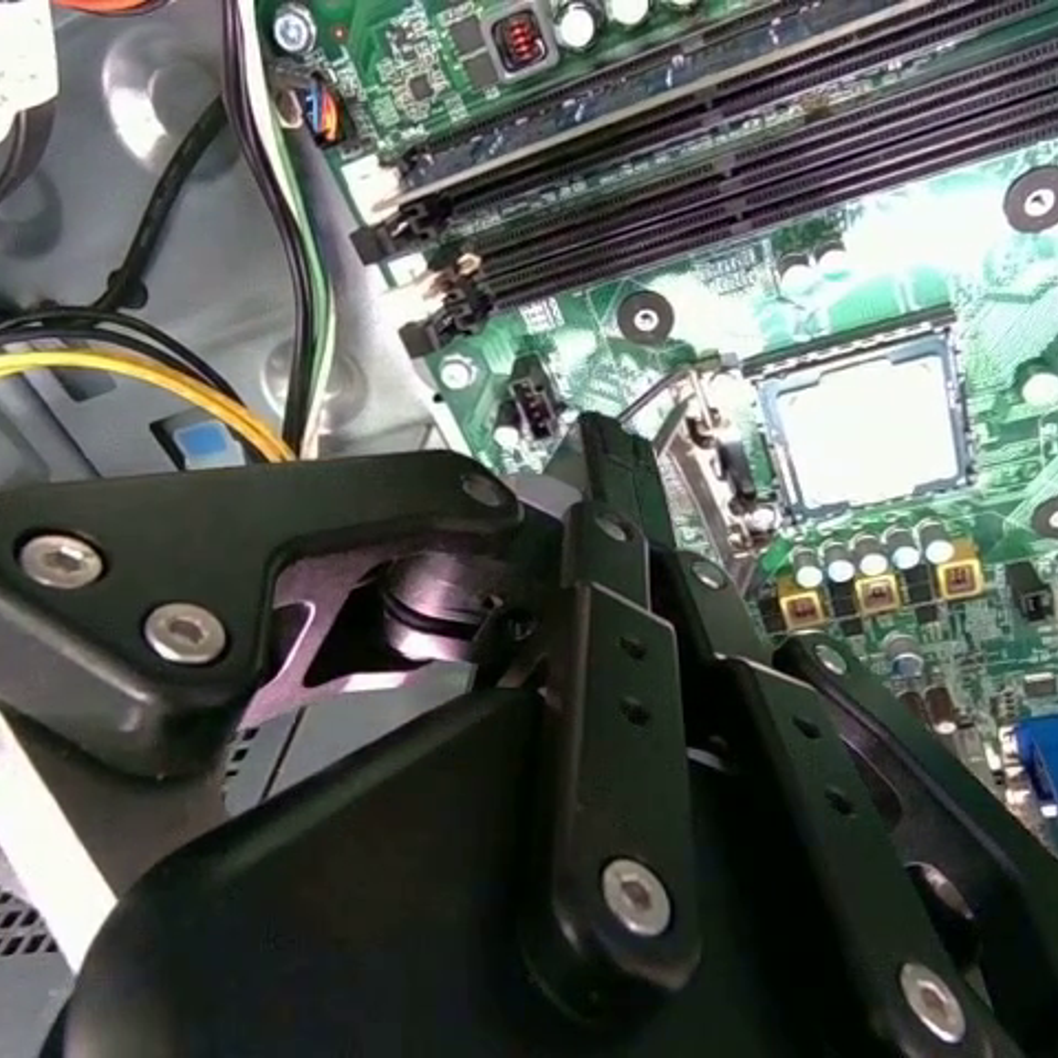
Input: Estimate depth: the cpu. Measure in mm.
Output: 187
Input: I'm about to grab the cpu. How wide is it? Measure in mm.
Output: 38
